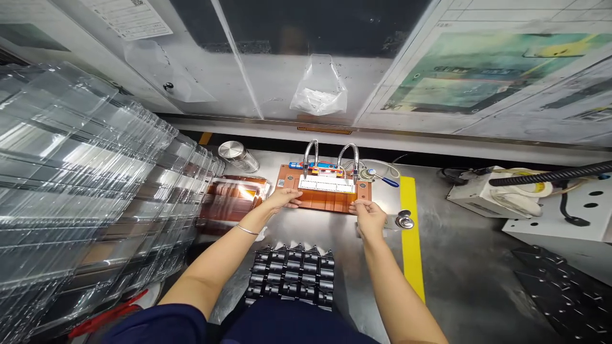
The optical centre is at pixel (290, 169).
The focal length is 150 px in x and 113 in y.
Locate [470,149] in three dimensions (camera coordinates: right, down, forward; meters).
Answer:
(0.558, -0.082, 0.465)

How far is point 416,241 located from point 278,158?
61.3 centimetres

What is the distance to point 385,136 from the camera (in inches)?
17.26

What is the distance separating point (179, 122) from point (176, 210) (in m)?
0.35

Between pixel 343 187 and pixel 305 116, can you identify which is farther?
pixel 343 187

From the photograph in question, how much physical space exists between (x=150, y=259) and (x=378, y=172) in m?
0.75

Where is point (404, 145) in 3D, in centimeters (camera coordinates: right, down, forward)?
(35.7, -9.9, 47.0)

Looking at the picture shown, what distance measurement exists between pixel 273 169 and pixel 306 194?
24.4cm

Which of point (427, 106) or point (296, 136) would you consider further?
point (296, 136)

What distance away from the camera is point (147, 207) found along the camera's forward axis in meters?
0.32

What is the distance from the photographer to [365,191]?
1.537 feet

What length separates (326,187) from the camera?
0.45 meters

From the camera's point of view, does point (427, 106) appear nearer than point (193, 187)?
Yes

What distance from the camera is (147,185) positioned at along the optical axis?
0.31 m

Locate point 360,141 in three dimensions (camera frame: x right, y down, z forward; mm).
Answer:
(214, -113, 459)

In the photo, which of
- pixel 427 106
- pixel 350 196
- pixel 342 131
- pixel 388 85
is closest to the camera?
pixel 388 85

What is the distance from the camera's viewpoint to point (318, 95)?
25.6 centimetres

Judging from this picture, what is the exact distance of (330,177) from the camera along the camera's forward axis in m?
0.47

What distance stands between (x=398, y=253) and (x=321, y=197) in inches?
13.49

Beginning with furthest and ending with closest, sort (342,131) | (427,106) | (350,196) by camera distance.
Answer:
(350,196) → (342,131) → (427,106)

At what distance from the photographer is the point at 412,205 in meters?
0.53

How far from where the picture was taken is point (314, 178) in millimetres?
465

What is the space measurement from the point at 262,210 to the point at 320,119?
320 millimetres
